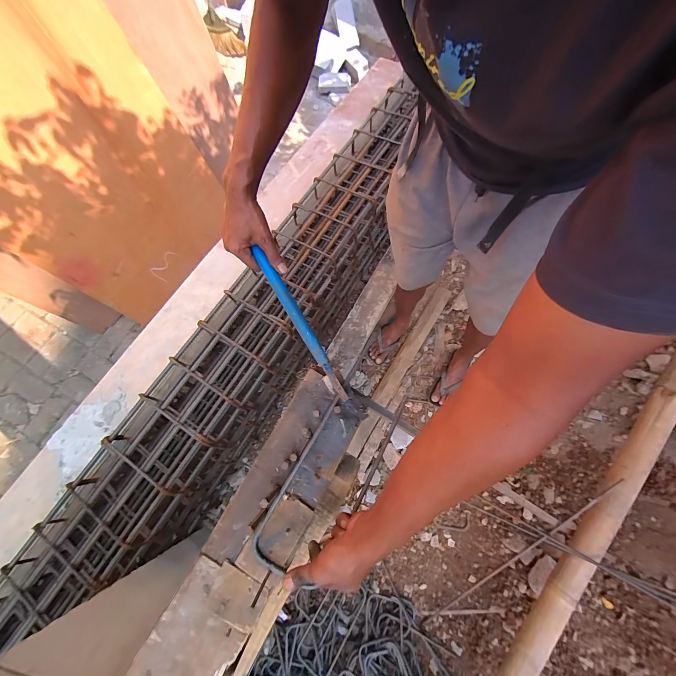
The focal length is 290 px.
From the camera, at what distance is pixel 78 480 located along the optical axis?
76.5 centimetres

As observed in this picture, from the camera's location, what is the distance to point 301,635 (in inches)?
38.80

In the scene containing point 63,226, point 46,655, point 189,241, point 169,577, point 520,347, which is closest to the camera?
point 520,347

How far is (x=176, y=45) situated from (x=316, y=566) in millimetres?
1792

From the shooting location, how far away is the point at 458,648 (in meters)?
0.939

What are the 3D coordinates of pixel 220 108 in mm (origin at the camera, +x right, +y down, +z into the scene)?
(-594, -1158, 1478)

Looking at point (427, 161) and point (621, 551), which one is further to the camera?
point (621, 551)

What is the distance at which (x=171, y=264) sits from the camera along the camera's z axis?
1410mm

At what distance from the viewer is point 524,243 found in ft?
1.803

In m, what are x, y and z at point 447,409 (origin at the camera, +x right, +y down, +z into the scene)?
(0.107, 0.070, 0.286)

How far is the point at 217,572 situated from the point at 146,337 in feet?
2.683

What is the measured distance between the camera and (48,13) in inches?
30.86

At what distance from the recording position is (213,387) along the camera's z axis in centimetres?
84.8

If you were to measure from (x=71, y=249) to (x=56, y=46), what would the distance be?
1.872ft

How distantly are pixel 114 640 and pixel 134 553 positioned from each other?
0.248 m

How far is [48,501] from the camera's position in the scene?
0.885m

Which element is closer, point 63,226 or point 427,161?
point 427,161

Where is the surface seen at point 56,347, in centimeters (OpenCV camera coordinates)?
(-151.6, 4.9, 157.3)

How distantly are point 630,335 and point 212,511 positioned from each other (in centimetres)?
134.1

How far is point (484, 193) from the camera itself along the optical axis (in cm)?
50.3

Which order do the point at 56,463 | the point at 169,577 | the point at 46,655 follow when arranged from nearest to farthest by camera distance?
the point at 46,655, the point at 169,577, the point at 56,463

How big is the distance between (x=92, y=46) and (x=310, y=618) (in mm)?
1940
